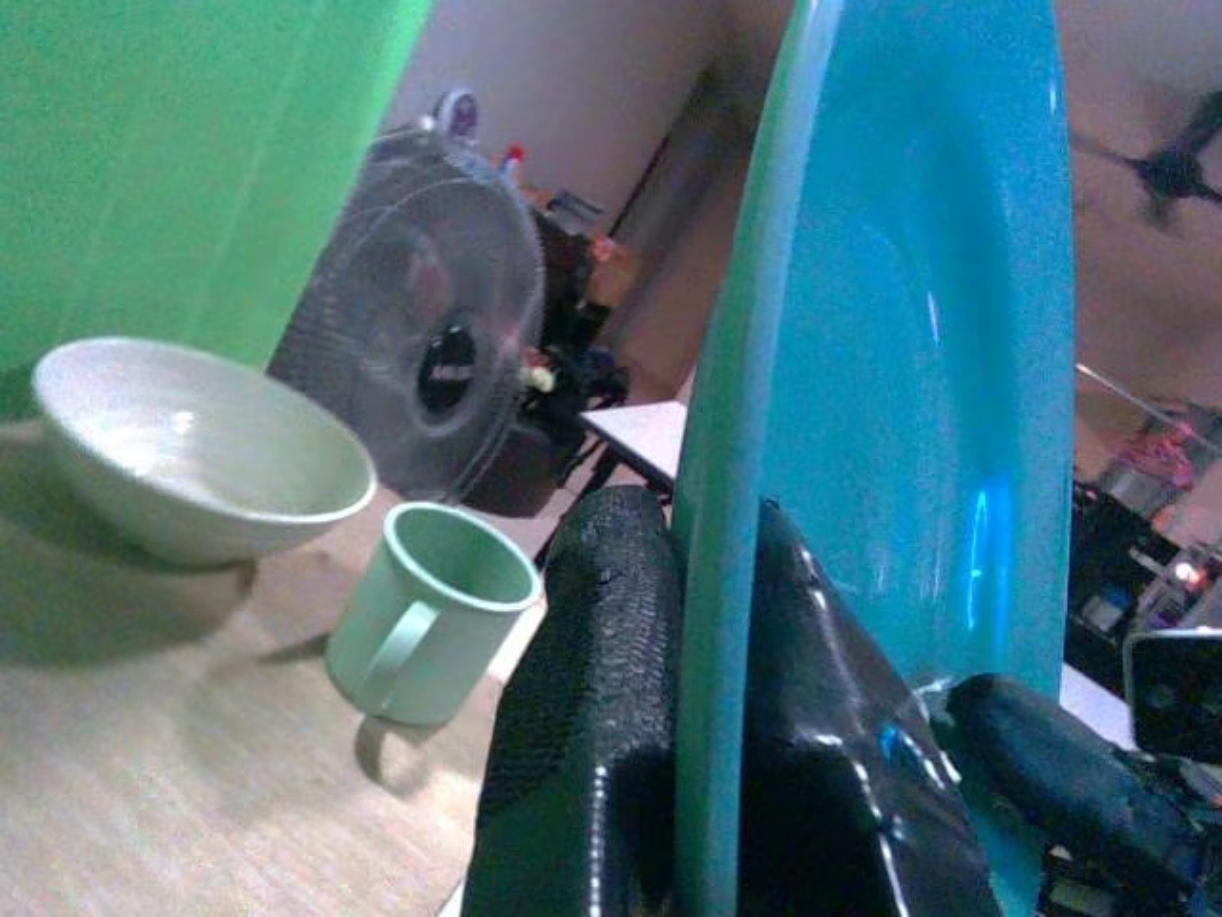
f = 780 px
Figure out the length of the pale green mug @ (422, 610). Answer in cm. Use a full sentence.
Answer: The true length of the pale green mug @ (422, 610), not its pixel size, is 11.2 cm.
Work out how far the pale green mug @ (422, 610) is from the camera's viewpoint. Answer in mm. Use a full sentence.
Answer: In camera coordinates, the pale green mug @ (422, 610) has a depth of 345 mm.
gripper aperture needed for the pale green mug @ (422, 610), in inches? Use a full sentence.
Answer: A gripper closing on the pale green mug @ (422, 610) needs an opening of about 2.9 in.
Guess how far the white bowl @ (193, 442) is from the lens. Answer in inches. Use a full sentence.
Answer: Along the camera's viewing axis, the white bowl @ (193, 442) is 17.0 in out.
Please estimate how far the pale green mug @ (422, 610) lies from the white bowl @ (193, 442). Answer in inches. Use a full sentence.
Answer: The 3D distance between the pale green mug @ (422, 610) and the white bowl @ (193, 442) comes to 7.5 in.
